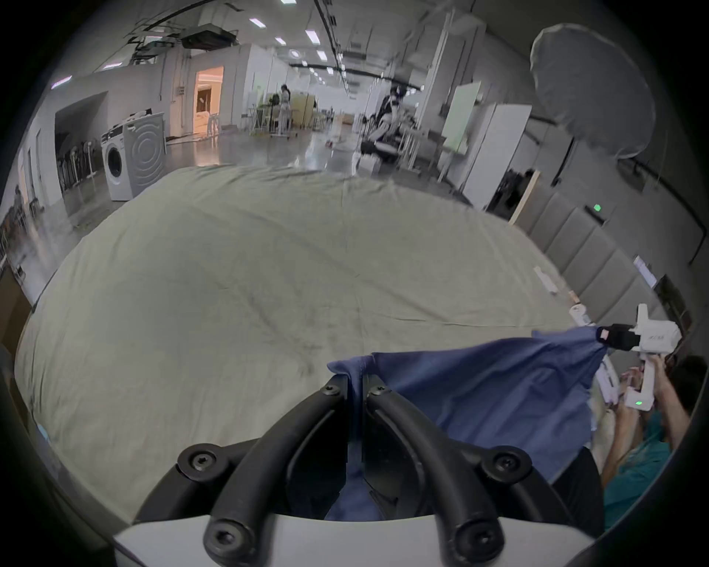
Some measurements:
Find the distance between the spot at (436, 170) and the camera.
a) 201.4 centimetres b) 423.1 centimetres c) 95.8 centimetres
b
Who's closer to the camera, the spot at (480, 237) or the spot at (430, 324)?
a) the spot at (430, 324) b) the spot at (480, 237)
a
What's the camera's distance to the spot at (453, 166)?
a) 346.5 centimetres b) 175.9 centimetres
a
Which has the lower depth value, the spot at (282, 428) or the spot at (280, 199)?
a) the spot at (280, 199) b) the spot at (282, 428)
b
